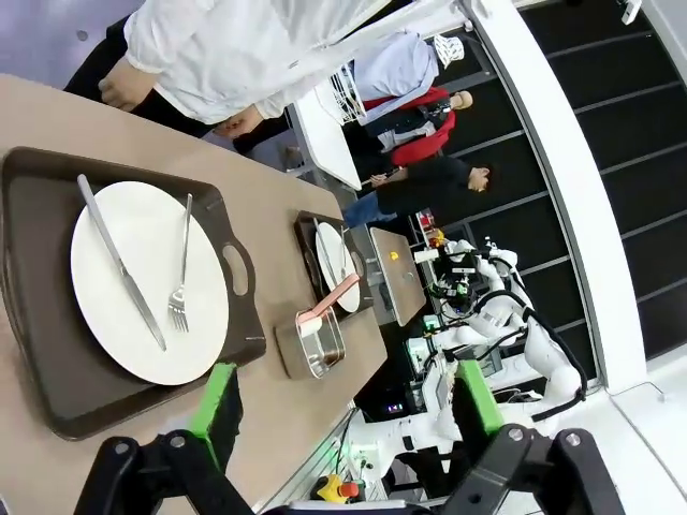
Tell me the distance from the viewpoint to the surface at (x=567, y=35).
Around 3.95 m.

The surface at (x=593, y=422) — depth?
The depth is 3.52 m.

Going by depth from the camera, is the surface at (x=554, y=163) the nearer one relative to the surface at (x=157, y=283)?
No

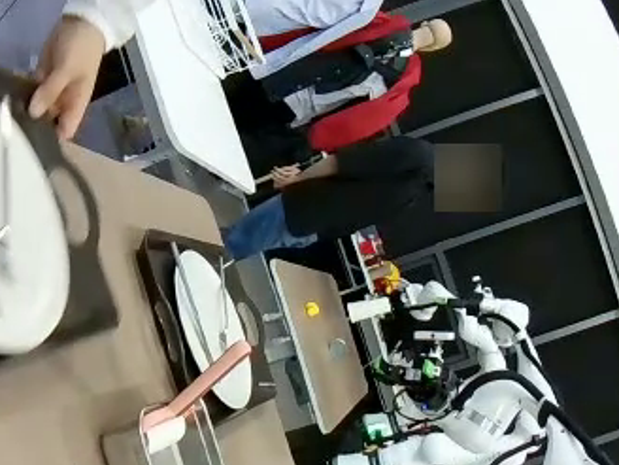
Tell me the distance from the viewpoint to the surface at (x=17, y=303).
Around 0.55 m.

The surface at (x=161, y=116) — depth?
The depth is 1.34 m.

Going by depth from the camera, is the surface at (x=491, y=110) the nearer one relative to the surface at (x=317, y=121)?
No

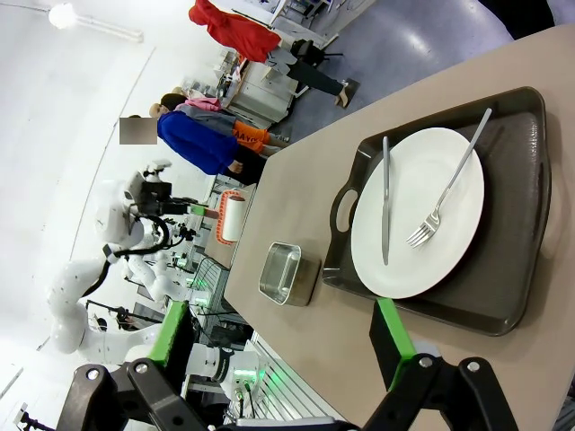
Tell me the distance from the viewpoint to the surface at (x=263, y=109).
Around 3.94 m.

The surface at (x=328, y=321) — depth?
The depth is 0.57 m.

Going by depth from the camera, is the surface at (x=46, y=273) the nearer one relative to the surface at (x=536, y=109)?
No

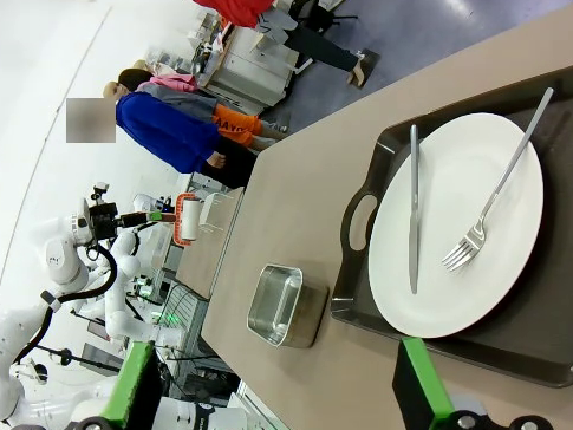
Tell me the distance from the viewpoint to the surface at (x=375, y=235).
Around 0.56 m.

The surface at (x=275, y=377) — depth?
The depth is 0.71 m.

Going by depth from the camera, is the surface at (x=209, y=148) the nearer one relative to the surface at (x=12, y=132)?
Yes

